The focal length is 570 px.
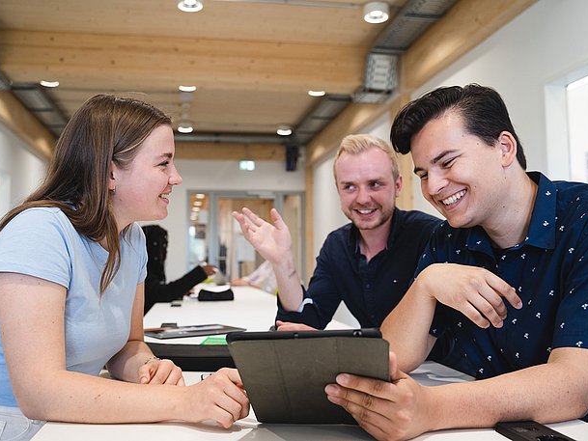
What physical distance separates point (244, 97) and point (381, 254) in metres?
6.31

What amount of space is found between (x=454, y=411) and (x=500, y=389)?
0.37 ft

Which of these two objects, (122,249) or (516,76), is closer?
(122,249)

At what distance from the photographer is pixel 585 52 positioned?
3635 mm

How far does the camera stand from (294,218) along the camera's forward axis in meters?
11.5

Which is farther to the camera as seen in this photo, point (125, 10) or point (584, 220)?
point (125, 10)

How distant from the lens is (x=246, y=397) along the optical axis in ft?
3.60

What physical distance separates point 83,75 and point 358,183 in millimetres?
4531

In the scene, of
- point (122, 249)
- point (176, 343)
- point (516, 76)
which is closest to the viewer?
point (122, 249)

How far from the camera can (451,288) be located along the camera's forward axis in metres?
1.30

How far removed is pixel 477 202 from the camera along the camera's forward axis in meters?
1.49

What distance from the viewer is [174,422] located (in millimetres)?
1121

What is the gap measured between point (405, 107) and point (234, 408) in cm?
99

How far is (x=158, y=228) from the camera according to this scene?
478 cm

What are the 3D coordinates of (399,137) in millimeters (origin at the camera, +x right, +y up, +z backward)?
(308, 244, -1677)

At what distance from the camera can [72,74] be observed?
5894 mm

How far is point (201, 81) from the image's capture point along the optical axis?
20.3ft

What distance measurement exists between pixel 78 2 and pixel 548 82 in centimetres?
409

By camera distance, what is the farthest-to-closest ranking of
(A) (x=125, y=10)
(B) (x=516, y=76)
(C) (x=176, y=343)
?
(A) (x=125, y=10) > (B) (x=516, y=76) > (C) (x=176, y=343)

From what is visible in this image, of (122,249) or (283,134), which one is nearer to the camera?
(122,249)

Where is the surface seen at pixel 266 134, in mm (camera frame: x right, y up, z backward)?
(-532, 1630, -10795)

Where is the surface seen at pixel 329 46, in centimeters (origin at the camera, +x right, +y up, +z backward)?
(40, 194, -638)

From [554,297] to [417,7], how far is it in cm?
433
